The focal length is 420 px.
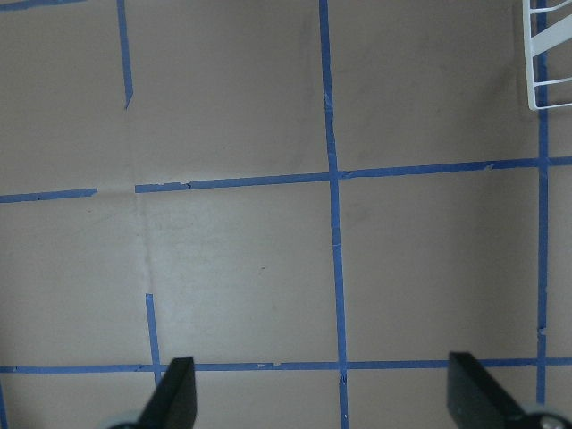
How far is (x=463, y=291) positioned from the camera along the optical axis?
0.502m

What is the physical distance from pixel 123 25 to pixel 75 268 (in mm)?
317

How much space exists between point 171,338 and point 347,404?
24.4 centimetres

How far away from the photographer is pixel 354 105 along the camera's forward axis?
49.0 cm

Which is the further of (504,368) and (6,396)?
(6,396)

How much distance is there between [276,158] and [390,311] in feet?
0.769

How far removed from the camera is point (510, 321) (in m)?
0.500

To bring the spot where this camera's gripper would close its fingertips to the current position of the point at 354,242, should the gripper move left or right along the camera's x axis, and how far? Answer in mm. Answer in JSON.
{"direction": "right", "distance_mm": 70}

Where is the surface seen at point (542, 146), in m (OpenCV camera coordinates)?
(0.290, -0.078, 0.473)

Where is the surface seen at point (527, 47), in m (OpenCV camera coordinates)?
(0.264, -0.184, 0.455)

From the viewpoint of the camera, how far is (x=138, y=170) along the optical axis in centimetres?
52.6

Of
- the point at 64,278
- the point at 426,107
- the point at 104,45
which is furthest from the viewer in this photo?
the point at 64,278

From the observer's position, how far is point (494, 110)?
0.474m

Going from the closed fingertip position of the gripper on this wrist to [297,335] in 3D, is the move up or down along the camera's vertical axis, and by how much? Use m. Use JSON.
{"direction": "down", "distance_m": 0.096}

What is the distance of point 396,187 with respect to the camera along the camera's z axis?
1.626 ft

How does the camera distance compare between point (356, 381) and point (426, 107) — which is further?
point (356, 381)

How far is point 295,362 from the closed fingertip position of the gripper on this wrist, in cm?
39.6

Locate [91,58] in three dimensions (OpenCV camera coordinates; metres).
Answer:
(-0.244, -0.194, 0.516)

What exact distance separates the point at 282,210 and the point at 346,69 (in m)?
0.183

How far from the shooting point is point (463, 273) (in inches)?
19.65

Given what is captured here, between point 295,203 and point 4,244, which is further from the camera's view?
point 4,244

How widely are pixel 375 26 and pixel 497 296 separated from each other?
13.74 inches

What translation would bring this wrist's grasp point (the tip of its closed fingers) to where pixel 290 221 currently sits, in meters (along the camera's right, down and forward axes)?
(-0.009, -0.050, 0.353)

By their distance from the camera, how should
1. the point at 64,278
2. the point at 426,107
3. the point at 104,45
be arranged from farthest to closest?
the point at 64,278
the point at 104,45
the point at 426,107

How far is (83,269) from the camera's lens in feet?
1.804

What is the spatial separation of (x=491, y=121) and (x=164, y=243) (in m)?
0.421

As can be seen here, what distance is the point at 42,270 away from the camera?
1.825ft
